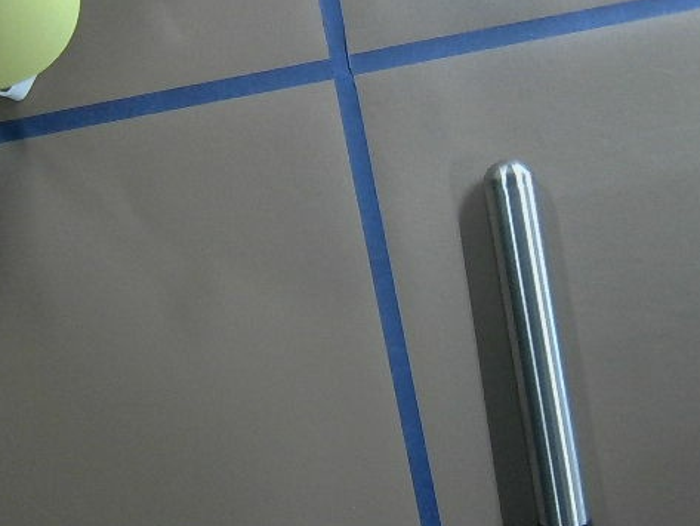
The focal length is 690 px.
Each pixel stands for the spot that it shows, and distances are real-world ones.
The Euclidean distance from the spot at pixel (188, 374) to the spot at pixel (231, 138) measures 0.12 m.
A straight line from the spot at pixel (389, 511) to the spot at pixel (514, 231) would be 0.15 m long.
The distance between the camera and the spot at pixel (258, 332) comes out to 0.33 m.
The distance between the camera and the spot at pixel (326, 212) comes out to 0.33 m.
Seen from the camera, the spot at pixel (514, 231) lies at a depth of 0.32 m.
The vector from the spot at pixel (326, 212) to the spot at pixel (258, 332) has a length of 0.07 m.
